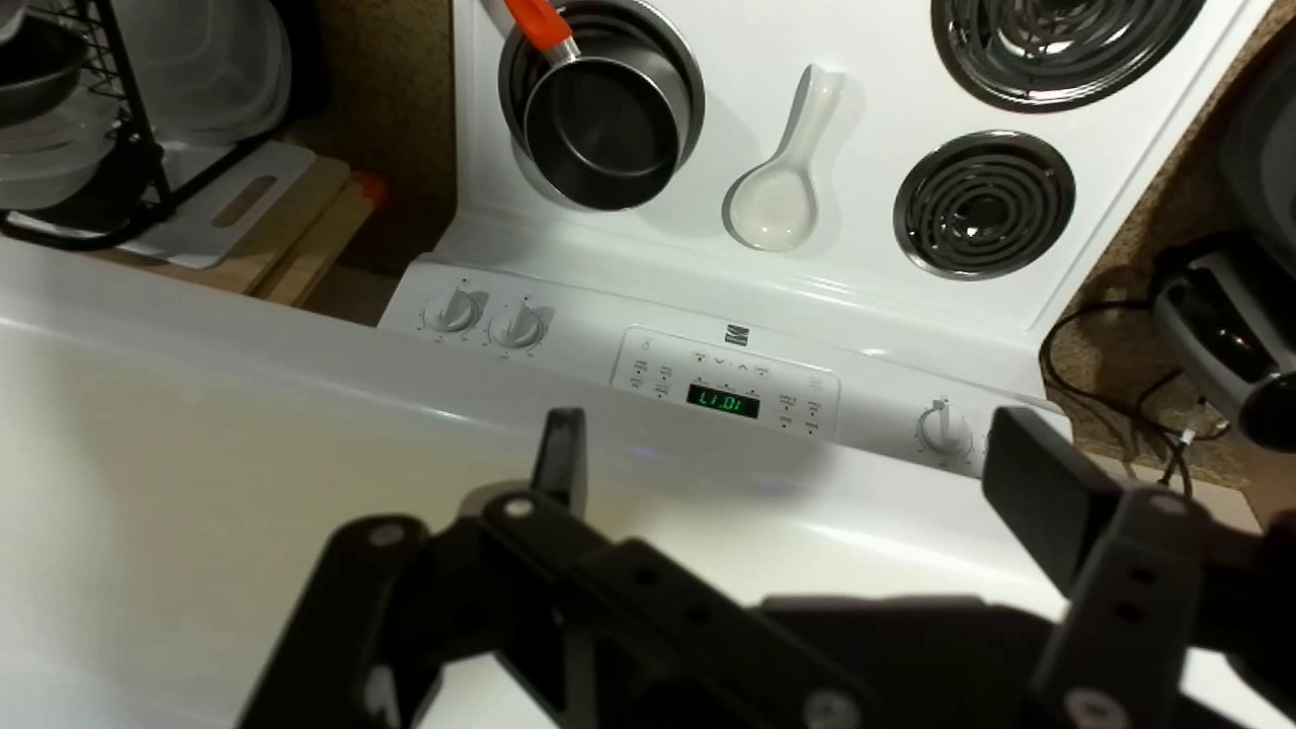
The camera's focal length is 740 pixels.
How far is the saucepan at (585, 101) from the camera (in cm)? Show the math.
Actual size ~ 17.5 cm
Opposite edges: (525, 109), (690, 89)
Size in the image = sqrt((690 - 525)**2 + (109 - 89)**2) = 166 px
Depth = focal length * actual size / size in the image = 740 * 17.5 / 166 = 78.0 cm
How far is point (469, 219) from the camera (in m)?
0.945
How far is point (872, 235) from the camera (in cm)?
88.2
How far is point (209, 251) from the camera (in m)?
0.742
